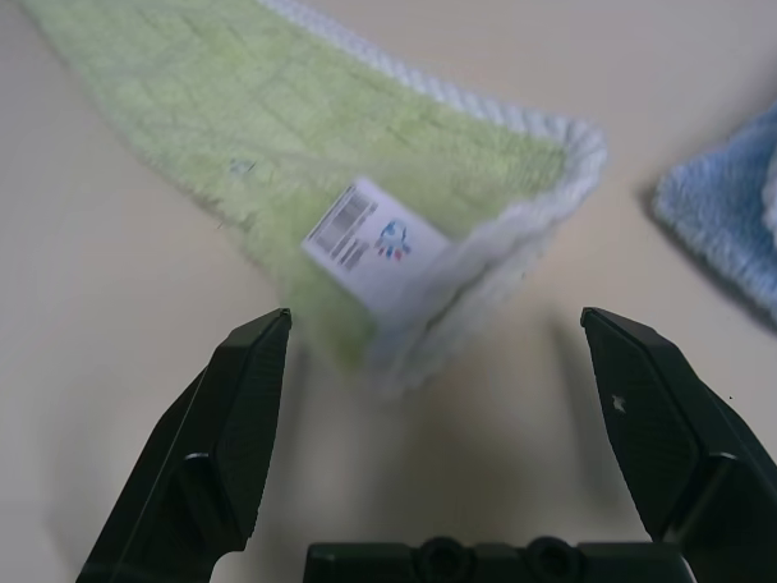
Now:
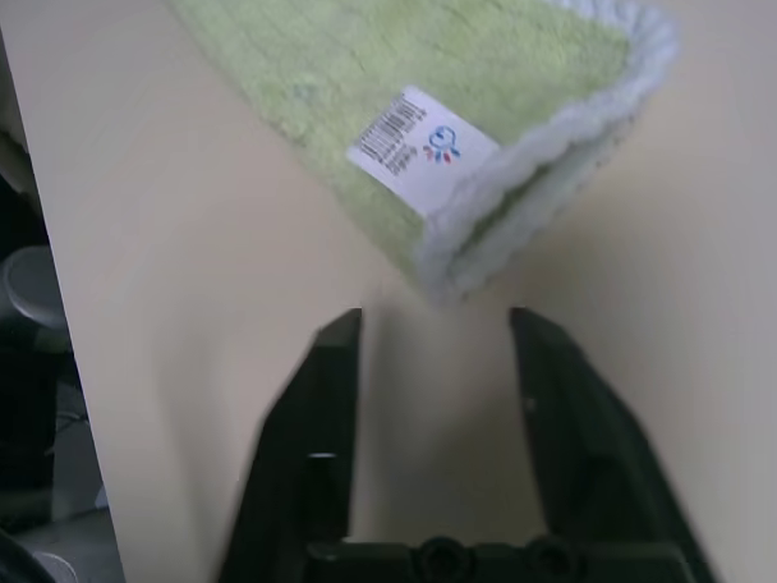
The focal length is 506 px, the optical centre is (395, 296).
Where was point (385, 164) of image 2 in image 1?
[337, 259]
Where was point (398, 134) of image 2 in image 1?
[350, 228]
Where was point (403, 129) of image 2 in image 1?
[355, 223]
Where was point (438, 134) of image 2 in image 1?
[390, 229]
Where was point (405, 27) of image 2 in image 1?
[347, 130]
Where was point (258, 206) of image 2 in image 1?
[195, 297]
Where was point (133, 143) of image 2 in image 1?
[39, 231]
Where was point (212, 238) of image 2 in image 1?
[141, 332]
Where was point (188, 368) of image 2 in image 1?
[111, 482]
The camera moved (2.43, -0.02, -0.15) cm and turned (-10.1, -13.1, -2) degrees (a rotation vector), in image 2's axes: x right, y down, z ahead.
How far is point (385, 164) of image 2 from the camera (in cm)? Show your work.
Match in image 1: (337, 259)
Lens distortion: small
With the camera's turn undone = (337, 259) rotated by (10.1, 13.1, 2) degrees = (456, 167)
Parallax in x = 456 − 385 = 71 px
Pixels from centre = 456 − 395 = 61 px
Depth = (focal length × move right − pixels from centre × move ahead) / parallax = (506 × 2.43 − 61 × (-0.15)) / 71 = (1229.58 − (-9.15)) / 71 = 1238.73 / 71 = 17.4 cm
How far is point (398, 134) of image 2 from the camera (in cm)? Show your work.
Match in image 1: (350, 228)
Lens distortion: small
With the camera's turn undone = (350, 228) rotated by (10.1, 13.1, 2) degrees = (471, 133)
Parallax in x = 471 − 398 = 73 px
Pixels from centre = 471 − 395 = 76 px
Depth = (focal length × move right − pixels from centre × move ahead) / parallax = (506 × 2.43 − 76 × (-0.15)) / 73 = (1229.58 − (-11.4)) / 73 = 1240.98 / 73 = 17.0 cm
